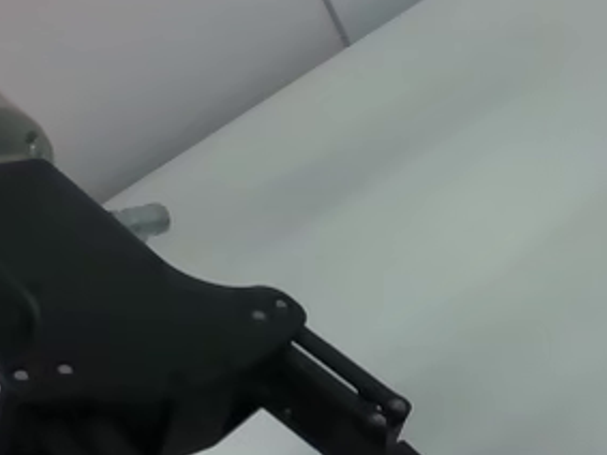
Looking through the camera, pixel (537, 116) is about six hundred twenty-five millimetres away.
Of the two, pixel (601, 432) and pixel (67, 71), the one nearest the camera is pixel (601, 432).
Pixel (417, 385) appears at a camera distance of four hundred ninety-six millimetres.
